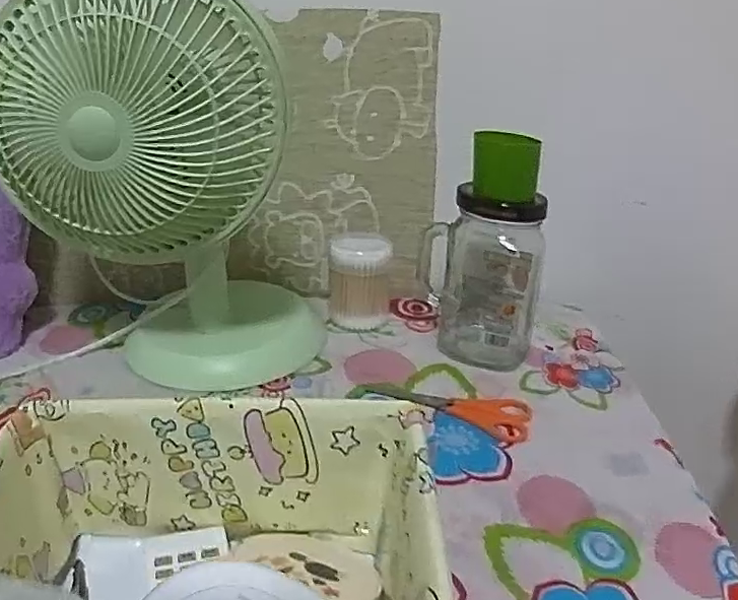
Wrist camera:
> Depth difference? point x=283, y=42 vs. point x=531, y=508. (Unit: inches) Just the number.
6.9
> Depth difference? point x=648, y=390 vs. point x=579, y=133. (Unit: inches) Just the number.
5.0
> Depth difference? point x=305, y=14 vs. point x=162, y=167. (Unit: inches) Just the number.
7.0
> How far are point x=305, y=14 and point x=283, y=42 from each other (inches)? Just the number.
1.3
> Estimate the camera's range to point x=124, y=254. (Unit: inches) Just the number.
16.5
> How far does point x=531, y=508 sit from point x=124, y=254 (inches)? Just the number.
12.7
